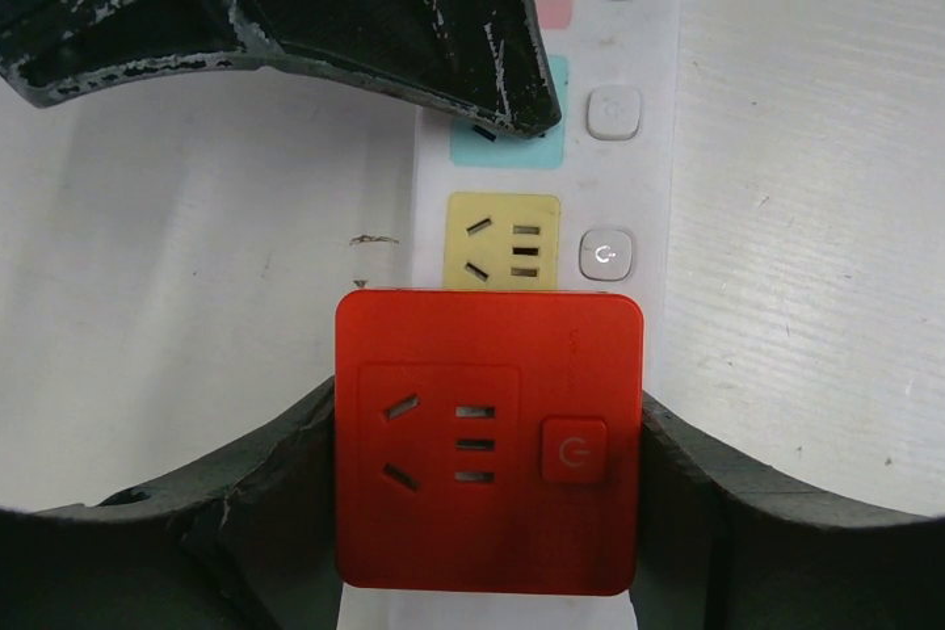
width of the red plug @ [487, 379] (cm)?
5.8 centimeters.
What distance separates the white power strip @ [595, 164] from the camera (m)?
0.167 meters.
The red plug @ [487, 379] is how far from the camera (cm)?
10.8 centimeters.
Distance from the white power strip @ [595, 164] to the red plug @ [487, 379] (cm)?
8.7 centimeters.
